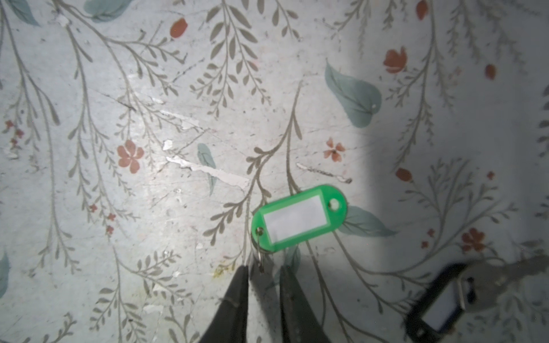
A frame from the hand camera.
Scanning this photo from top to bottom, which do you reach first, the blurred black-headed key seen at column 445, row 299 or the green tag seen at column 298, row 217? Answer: The green tag
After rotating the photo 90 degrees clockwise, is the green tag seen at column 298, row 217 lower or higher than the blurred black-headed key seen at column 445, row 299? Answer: Higher
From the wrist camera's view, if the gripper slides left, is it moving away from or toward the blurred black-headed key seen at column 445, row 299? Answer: Away from
